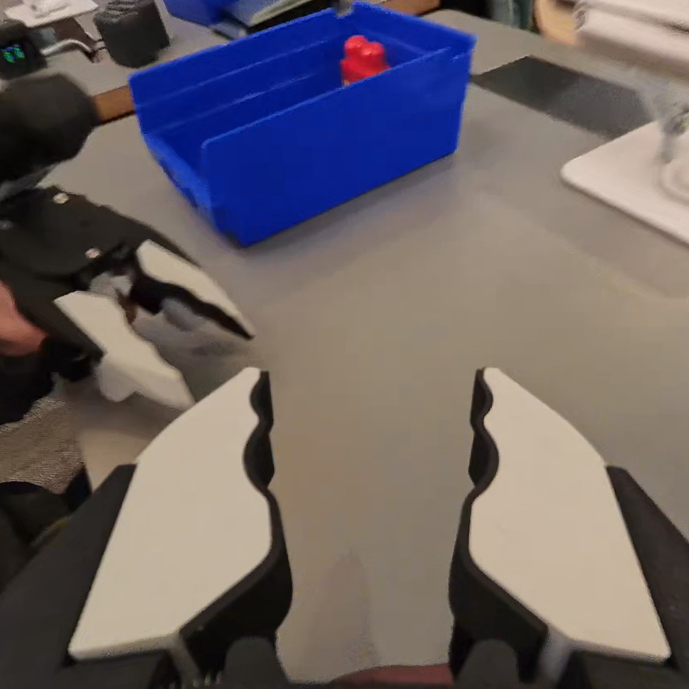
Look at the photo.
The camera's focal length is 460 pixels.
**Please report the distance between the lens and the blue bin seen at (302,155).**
The distance from the camera to the blue bin seen at (302,155) is 43.6 cm.

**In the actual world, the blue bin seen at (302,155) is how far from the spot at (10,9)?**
Straight-line distance, the blue bin seen at (302,155) to the spot at (10,9): 119.1 cm.

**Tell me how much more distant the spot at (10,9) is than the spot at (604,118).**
The spot at (10,9) is more remote from the camera than the spot at (604,118) by 66.1 cm.

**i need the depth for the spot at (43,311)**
The camera is separated from the spot at (43,311) by 26.9 cm.

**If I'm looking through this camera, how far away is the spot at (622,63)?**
The distance between the lens and the spot at (622,63) is 36.2 cm.

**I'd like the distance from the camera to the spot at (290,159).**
From the lens, the spot at (290,159) is about 43.3 cm away.

